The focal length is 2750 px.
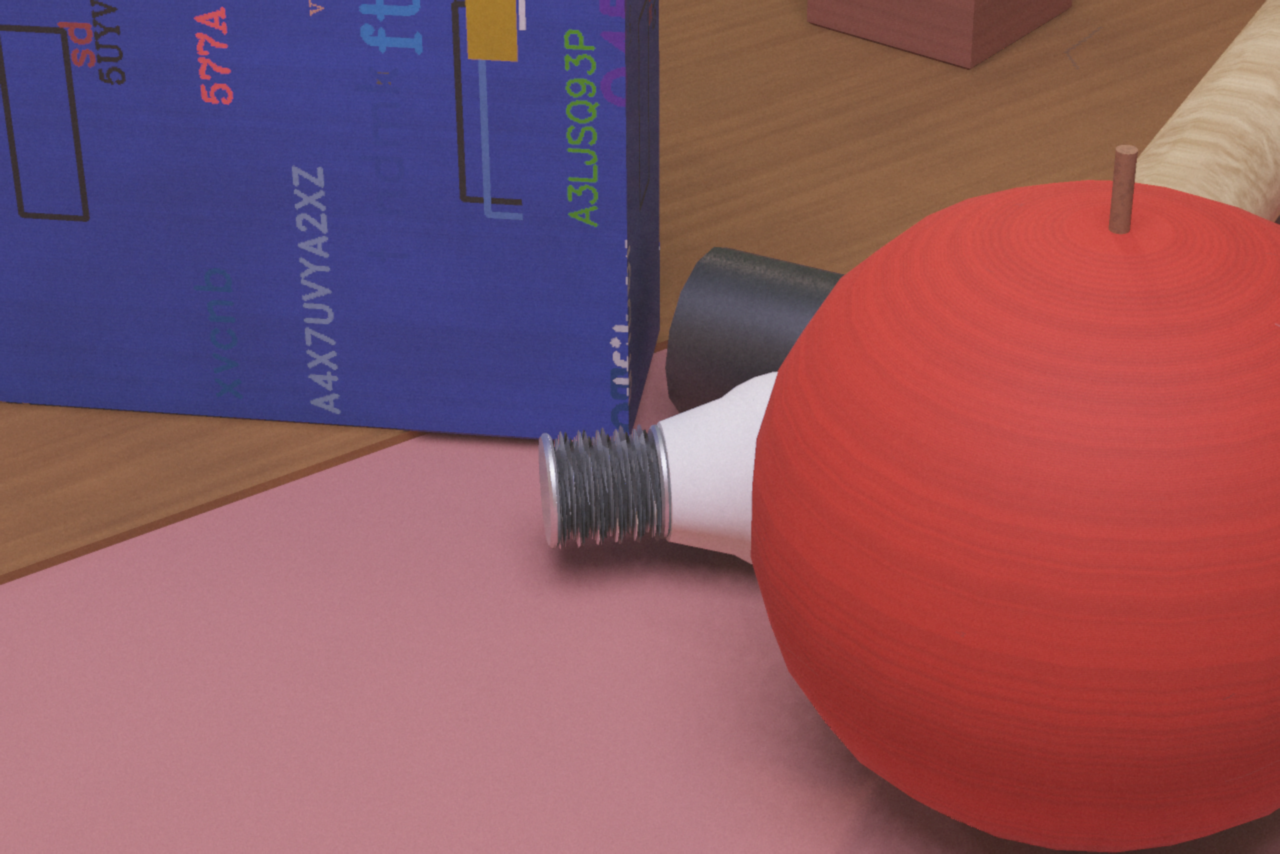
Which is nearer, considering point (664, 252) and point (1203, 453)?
point (1203, 453)

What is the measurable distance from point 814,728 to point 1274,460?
0.288ft

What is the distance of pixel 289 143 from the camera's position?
0.40 m

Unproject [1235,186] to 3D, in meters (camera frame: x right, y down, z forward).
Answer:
(0.097, -0.039, 0.448)

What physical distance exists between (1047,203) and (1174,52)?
23.6 centimetres

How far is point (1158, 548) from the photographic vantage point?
0.973ft

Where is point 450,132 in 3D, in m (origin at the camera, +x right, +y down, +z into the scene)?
(-0.027, -0.043, 0.398)

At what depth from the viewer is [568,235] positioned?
15.93 inches

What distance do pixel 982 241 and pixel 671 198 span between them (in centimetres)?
18.0

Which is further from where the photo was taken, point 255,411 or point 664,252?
point 664,252

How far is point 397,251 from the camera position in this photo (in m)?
0.41

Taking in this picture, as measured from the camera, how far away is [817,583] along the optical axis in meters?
0.32

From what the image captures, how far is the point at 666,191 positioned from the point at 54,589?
0.498 feet

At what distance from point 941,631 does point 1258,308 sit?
0.05 m

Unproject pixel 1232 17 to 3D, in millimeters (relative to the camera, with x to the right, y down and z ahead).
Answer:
(122, -84, 565)

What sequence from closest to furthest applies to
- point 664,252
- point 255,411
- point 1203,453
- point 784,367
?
1. point 1203,453
2. point 784,367
3. point 255,411
4. point 664,252

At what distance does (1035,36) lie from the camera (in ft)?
1.83

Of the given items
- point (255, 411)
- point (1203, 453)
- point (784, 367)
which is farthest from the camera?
point (255, 411)

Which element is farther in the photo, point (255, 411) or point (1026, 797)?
point (255, 411)

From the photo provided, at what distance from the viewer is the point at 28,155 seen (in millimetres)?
410

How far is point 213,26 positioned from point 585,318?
6.9 cm

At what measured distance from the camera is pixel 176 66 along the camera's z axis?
399mm

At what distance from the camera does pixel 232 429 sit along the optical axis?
42.8cm
